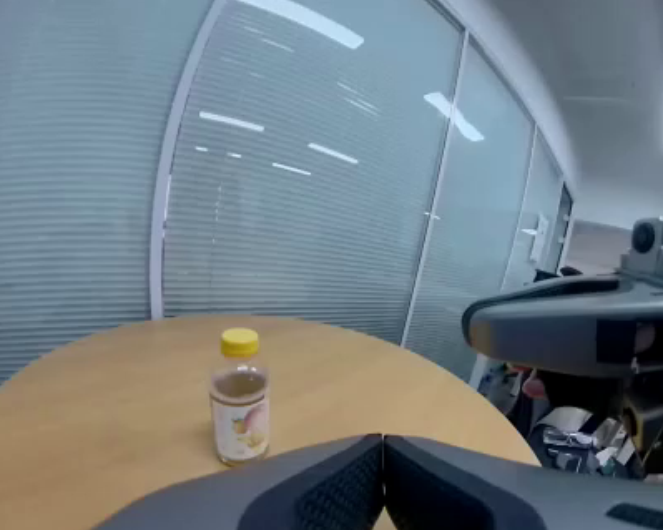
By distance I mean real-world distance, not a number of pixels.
The distance separating the spot at pixel [452, 123] and the spot at pixel [587, 196] is roughly 118.7 inches.
The z-distance from the camera to the spot at pixel [594, 176] is 87.4 inches.
The range from the camera to the spot at pixel [452, 123] is 43.7 inches.
The z-distance from the camera to the spot at pixel [399, 409] is 15.3 inches.
The spot at pixel [399, 409] lies at a distance from the spot at pixel [211, 384] of about 12.6 inches.
The vector from the spot at pixel [288, 115] to the spot at pixel [594, 176] has a length of 152.2 inches.
